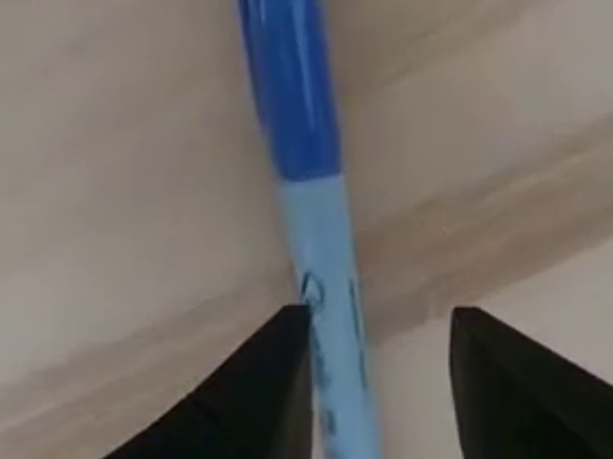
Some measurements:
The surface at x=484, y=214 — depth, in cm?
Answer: ~13.9 cm
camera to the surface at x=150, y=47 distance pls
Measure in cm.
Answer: ~13.0 cm
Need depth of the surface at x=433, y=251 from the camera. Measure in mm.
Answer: ~141 mm
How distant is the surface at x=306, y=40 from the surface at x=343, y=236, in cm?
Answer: ~3.5 cm
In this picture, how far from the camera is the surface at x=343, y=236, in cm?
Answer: ~12.8 cm
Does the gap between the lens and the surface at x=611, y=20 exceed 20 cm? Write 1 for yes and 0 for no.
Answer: 0
